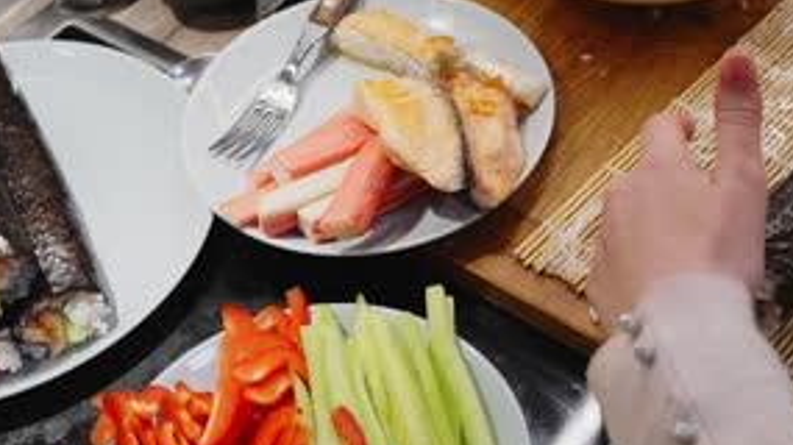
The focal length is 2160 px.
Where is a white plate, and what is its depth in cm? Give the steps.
Position in the image: (338, 95)
Edges: (182, 134), (549, 82)
Apparent size = sqrt((549 - 182)^2 + (134 - 82)^2) = 371 px
True size: about 20.3 cm
Distance from the camera = focal length * true size / apparent size = 2160 * 20.3 / 371 = 118.2 cm
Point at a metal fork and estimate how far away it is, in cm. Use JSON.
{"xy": [307, 43], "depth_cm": 119.6}
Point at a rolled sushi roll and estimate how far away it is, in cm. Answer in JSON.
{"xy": [37, 212], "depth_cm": 108.1}
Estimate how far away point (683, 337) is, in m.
0.94
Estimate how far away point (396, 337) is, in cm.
104.3
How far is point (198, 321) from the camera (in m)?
1.10
